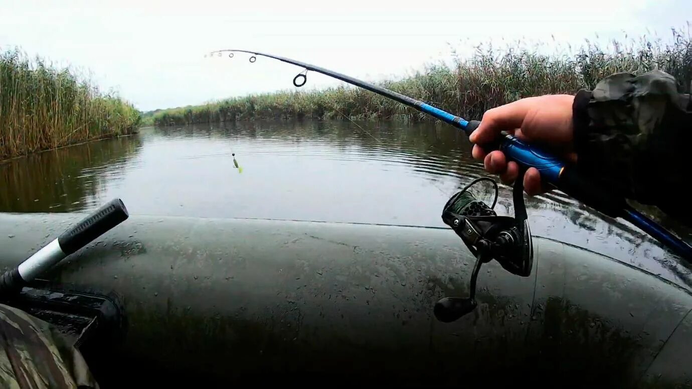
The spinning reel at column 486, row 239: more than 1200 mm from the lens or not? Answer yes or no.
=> no
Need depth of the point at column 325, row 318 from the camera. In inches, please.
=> 25.1
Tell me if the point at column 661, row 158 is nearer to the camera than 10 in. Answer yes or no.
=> no
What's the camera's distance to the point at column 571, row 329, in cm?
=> 60.0
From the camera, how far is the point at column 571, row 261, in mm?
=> 646
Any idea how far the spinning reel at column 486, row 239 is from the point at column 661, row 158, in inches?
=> 5.8
